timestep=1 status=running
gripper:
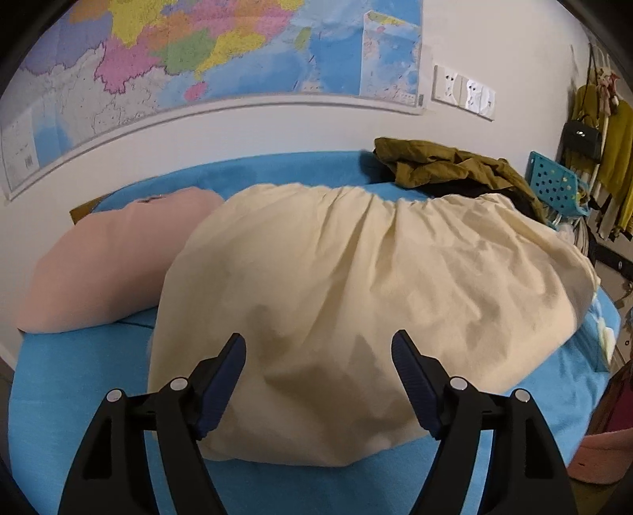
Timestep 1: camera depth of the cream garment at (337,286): 0.16 m
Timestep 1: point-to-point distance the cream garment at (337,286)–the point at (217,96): 0.34 m
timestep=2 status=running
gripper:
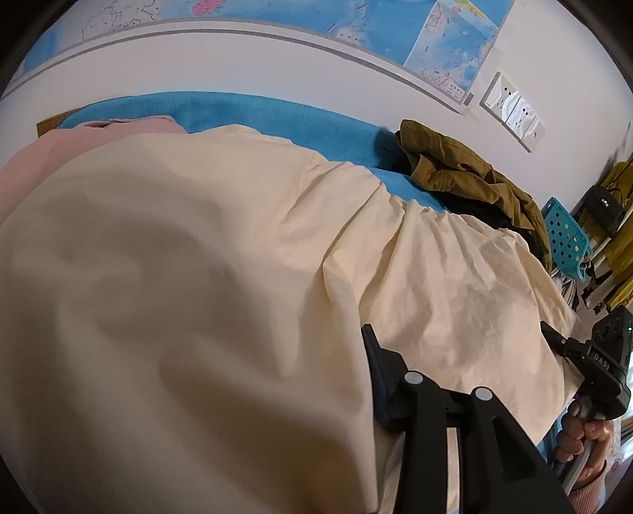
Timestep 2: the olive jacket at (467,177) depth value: 0.26 m
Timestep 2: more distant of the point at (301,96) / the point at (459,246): the point at (301,96)
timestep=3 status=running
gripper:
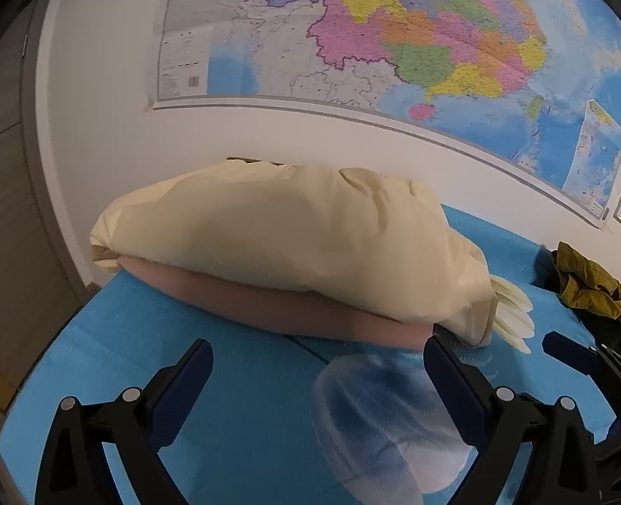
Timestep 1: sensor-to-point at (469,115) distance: 0.41 m
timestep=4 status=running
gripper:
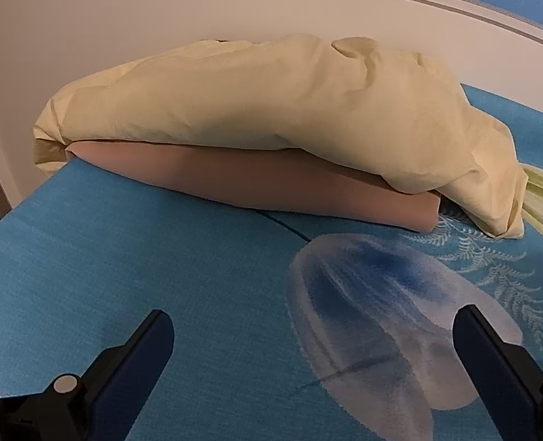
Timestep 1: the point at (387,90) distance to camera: 0.34 m
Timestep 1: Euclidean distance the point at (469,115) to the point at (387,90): 0.25 m
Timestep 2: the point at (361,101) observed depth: 0.28 m
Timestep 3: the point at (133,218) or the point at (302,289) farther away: the point at (133,218)
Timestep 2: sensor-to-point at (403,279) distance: 0.14 m
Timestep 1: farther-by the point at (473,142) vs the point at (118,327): 0.30 m
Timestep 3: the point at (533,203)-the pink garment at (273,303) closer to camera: the pink garment at (273,303)
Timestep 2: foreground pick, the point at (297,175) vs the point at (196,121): the point at (297,175)
